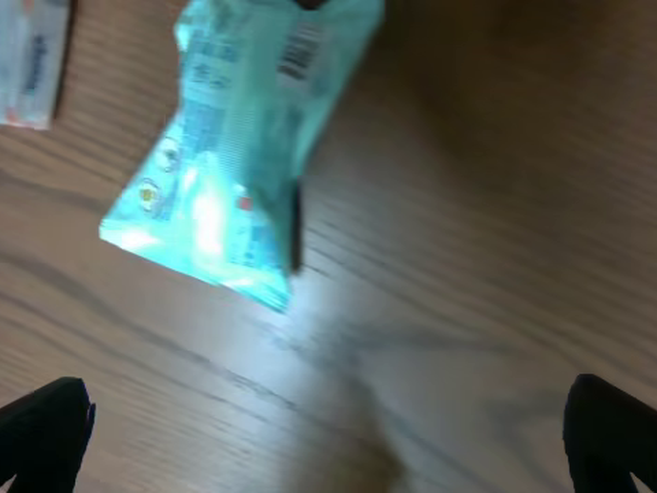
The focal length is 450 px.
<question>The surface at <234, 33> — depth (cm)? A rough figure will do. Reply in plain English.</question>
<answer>The distance from the camera to the surface at <234, 33> is 15 centimetres.</answer>
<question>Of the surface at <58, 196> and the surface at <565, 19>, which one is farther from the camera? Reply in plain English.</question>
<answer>Of the surface at <565, 19> and the surface at <58, 196>, the one sitting further away is the surface at <58, 196>.</answer>
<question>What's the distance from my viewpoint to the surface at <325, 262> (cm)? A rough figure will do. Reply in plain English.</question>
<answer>The photo places the surface at <325, 262> at a depth of 21 centimetres.</answer>
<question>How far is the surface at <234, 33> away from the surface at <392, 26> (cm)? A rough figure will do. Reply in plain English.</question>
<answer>The surface at <234, 33> and the surface at <392, 26> sit about 7 centimetres from each other.</answer>
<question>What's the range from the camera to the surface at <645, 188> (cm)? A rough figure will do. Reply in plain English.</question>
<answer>Along the camera's viewing axis, the surface at <645, 188> is 19 centimetres out.</answer>
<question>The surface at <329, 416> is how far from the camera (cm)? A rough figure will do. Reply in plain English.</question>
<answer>The surface at <329, 416> lies at roughly 23 centimetres from the camera.</answer>
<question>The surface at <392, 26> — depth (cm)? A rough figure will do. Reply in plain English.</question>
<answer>The distance between the lens and the surface at <392, 26> is 18 centimetres.</answer>
